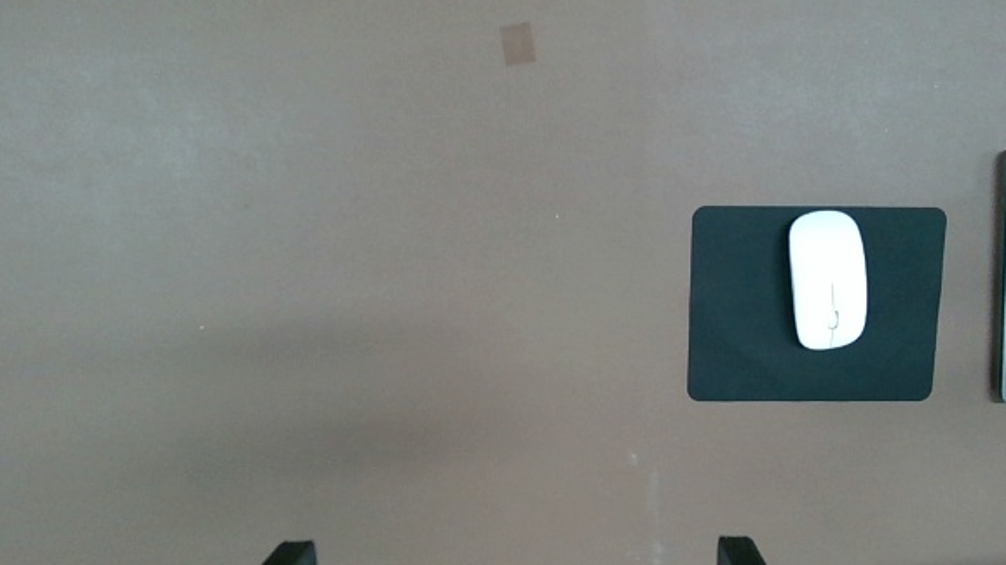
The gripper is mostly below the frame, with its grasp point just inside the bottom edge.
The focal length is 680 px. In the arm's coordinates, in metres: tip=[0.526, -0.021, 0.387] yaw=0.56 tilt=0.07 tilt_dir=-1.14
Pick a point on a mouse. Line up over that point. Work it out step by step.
Mouse: pixel (827, 245)
Going straight down, the gripper lands at: (555, 294)
Offset right in the image ≈ 0.216 m
Offset up in the image ≈ 0.037 m
Image right, in the arm's axes = (cos(yaw), sin(yaw)) = (cos(0.56), sin(0.56)) = (0.847, 0.531)
Image up, in the arm's axes = (-sin(yaw), cos(yaw)) = (-0.531, 0.847)
Move = offset right * image right + offset up * image up = 0.216 * (0.847, 0.531) + 0.037 * (-0.531, 0.847) = (0.163, 0.146) m
Target = tip + move = (0.526, -0.021) + (0.163, 0.146) = (0.689, 0.125) m
Length of the move = sqrt(0.163^2 + 0.146^2) = 0.219 m
Already lined up (within 0.02 m)? 0.219 >= 0.02, so no
